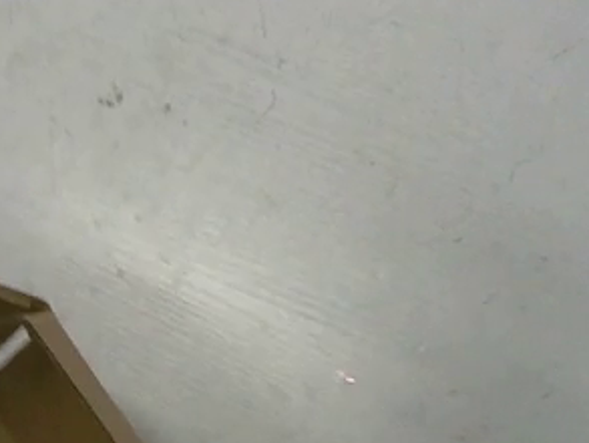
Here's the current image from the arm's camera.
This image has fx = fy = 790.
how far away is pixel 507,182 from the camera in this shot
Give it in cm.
34.2 centimetres
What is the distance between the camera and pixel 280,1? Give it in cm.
36.7 centimetres
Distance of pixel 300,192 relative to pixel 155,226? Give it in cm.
6.4 centimetres
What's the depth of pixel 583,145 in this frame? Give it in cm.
34.6 centimetres
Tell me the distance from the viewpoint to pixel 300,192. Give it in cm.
34.3 centimetres
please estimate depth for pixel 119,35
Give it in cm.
36.4 centimetres
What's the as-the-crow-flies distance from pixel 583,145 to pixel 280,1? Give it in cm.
15.2 centimetres
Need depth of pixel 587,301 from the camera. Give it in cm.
32.9 centimetres
